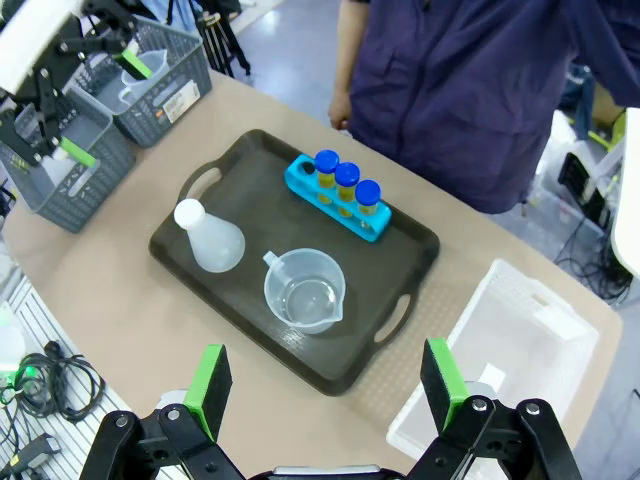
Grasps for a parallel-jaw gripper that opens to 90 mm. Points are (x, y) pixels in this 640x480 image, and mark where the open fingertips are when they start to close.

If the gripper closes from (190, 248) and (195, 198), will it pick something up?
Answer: Yes

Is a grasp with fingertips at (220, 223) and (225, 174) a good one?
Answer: No

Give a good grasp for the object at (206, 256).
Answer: [[185, 243], [218, 213]]

